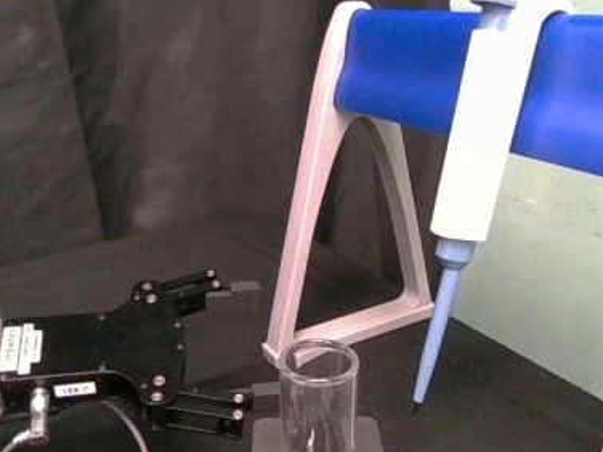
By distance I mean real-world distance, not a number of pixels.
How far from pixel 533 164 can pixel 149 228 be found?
49.5 centimetres

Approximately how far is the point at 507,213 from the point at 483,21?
0.611 m

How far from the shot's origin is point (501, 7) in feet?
0.976

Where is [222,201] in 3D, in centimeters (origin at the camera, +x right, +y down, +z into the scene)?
(-10.5, -3.2, 82.7)

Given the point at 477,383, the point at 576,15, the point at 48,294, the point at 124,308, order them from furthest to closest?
1. the point at 48,294
2. the point at 477,383
3. the point at 124,308
4. the point at 576,15

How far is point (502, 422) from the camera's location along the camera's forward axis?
1.467ft

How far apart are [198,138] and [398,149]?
346 mm

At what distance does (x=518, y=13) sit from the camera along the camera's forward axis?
29.7 centimetres

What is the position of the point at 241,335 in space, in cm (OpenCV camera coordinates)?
(-5.4, 9.8, 55.8)

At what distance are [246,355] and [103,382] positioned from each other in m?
0.216

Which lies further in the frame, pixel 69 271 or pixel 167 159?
pixel 167 159

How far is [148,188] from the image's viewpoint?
30.57 inches

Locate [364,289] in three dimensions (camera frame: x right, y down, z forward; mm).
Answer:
(62, 63, 632)

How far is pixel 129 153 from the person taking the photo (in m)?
0.748

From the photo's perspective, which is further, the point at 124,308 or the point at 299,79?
the point at 299,79

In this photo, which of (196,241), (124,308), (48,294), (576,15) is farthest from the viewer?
(196,241)

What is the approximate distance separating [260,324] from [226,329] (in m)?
0.031

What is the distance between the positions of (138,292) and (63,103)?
1.297 ft

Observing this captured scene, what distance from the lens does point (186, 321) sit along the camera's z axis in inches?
23.07

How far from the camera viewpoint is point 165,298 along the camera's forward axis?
370 mm

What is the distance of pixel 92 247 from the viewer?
0.749 meters

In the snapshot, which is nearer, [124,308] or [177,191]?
[124,308]

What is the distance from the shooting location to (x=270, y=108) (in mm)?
799
